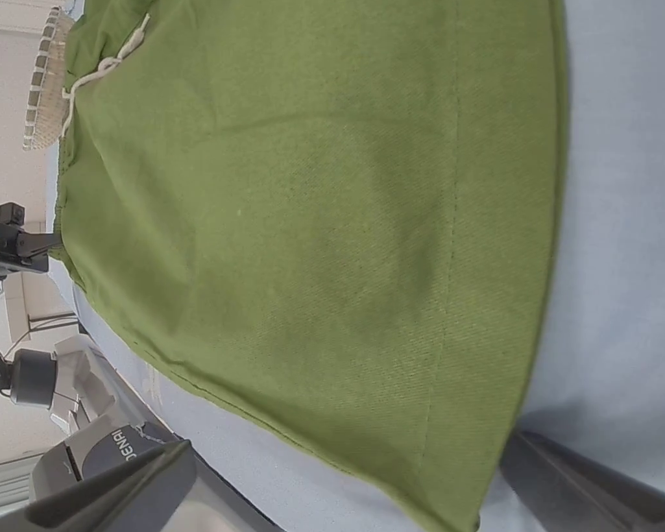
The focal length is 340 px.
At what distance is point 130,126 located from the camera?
0.18 m

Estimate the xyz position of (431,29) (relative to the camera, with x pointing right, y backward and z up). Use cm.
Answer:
(2.6, -7.6, 6.2)

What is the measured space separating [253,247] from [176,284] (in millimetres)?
63

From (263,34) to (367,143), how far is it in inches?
2.70

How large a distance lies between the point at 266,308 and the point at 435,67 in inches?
3.54

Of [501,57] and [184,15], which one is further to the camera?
[184,15]

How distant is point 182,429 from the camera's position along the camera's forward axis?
202 mm

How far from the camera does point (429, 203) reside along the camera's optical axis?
83 mm

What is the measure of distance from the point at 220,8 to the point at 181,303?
0.14m

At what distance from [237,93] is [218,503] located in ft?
0.71

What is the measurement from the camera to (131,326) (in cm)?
18.8

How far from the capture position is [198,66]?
138mm

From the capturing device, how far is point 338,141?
95mm

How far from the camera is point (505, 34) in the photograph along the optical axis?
65 mm

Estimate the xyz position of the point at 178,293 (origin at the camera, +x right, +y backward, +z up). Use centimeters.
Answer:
(-7.5, -15.5, -1.3)

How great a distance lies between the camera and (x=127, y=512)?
53 mm

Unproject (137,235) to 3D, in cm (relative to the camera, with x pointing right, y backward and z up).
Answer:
(-11.6, -18.4, 1.9)

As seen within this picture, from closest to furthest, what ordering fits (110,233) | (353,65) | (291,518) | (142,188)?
(353,65) < (291,518) < (142,188) < (110,233)

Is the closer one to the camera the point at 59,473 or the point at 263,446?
the point at 263,446

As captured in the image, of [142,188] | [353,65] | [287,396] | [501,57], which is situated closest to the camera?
[501,57]

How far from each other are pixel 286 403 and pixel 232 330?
0.03 meters

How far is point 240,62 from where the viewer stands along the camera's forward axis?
0.12m
